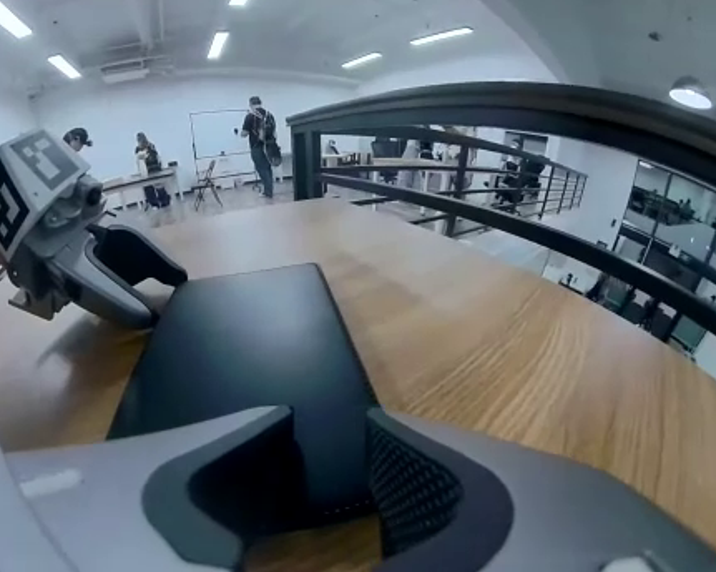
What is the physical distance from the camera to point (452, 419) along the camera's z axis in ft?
0.437

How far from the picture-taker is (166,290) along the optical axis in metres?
0.236

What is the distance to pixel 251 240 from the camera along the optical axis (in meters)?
0.367

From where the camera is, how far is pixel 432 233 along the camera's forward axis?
1.361 feet

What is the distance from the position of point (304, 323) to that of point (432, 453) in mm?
107

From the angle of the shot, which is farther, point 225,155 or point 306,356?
point 225,155

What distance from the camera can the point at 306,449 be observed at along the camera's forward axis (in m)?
0.101

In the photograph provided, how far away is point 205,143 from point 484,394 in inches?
230.07

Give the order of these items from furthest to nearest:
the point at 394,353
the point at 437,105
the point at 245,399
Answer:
1. the point at 437,105
2. the point at 394,353
3. the point at 245,399

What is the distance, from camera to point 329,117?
718 millimetres

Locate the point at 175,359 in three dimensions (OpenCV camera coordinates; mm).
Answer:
(-110, 45, 126)

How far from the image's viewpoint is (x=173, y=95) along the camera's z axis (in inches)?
136.37

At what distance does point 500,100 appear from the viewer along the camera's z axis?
337 millimetres

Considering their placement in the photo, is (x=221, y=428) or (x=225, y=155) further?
(x=225, y=155)

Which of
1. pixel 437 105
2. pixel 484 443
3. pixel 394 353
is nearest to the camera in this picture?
pixel 484 443

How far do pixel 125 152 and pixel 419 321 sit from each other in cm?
628.9

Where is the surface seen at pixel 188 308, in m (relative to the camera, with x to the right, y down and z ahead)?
(-0.124, 0.017, 0.160)

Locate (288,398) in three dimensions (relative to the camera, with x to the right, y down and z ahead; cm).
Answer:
(-3.5, 5.7, 11.8)

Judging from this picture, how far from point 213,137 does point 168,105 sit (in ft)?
3.856

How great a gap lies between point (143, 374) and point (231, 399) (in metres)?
0.063

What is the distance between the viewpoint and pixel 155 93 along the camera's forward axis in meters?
3.262

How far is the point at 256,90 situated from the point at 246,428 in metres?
6.247

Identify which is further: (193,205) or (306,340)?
(193,205)
